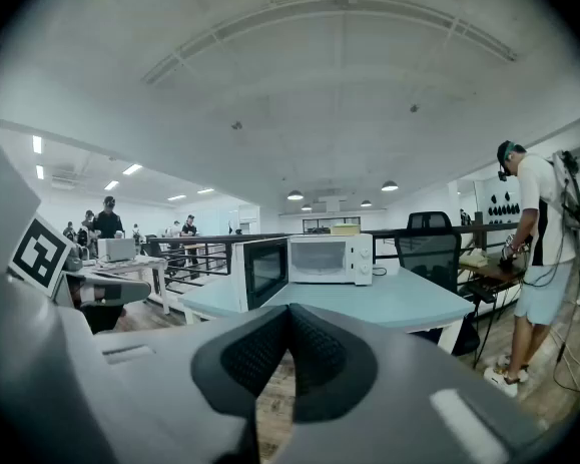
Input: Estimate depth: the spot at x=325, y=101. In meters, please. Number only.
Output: 2.31
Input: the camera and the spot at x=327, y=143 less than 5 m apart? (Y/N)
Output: Y.
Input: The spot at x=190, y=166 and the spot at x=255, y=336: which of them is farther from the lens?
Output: spot at x=190, y=166
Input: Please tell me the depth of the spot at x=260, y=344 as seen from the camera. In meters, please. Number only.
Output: 0.08
